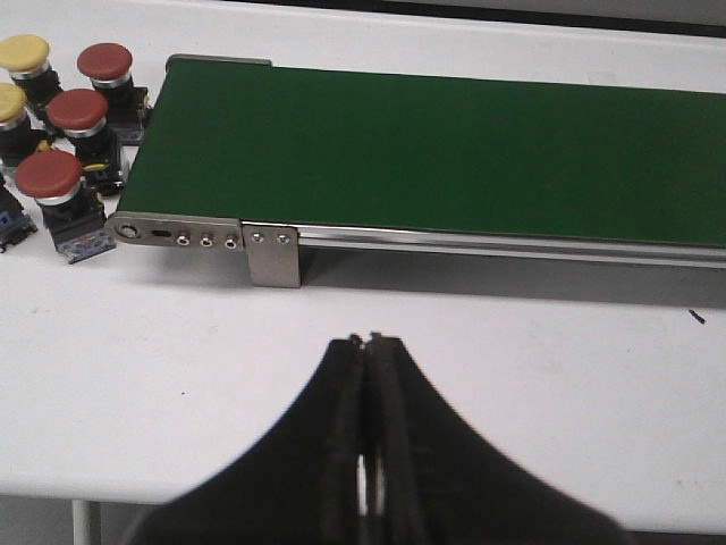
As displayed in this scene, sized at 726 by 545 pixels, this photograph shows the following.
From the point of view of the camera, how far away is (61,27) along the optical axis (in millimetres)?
549

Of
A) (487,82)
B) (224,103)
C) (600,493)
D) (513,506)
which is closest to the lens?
(513,506)

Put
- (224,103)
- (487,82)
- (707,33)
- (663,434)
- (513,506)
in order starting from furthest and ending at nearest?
(707,33) → (487,82) → (224,103) → (663,434) → (513,506)

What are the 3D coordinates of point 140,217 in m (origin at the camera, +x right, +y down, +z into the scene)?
(-0.133, -0.018, 0.331)

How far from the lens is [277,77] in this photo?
16.41 inches

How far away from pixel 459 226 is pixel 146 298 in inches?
8.50

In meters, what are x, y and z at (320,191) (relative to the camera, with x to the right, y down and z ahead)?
(-0.028, -0.036, 0.353)

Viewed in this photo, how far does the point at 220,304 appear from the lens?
1.251 ft

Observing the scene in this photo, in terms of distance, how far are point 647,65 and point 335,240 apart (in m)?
0.42

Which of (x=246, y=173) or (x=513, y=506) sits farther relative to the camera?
(x=246, y=173)

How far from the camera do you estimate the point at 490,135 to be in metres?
0.39

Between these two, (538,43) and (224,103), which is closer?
(224,103)

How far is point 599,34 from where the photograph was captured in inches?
23.36

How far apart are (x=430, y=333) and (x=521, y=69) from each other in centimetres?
31.1

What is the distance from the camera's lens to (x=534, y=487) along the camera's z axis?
67 mm

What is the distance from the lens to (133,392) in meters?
0.34

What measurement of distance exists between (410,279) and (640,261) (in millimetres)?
150

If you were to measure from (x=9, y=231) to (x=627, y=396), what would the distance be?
0.43m

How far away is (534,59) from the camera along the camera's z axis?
0.56 metres

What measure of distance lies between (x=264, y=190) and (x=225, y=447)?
6.15 inches

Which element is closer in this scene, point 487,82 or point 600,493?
point 600,493

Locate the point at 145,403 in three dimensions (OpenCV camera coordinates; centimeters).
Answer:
(-13.2, 9.5, 34.0)

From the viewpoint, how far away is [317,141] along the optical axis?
1.247 feet
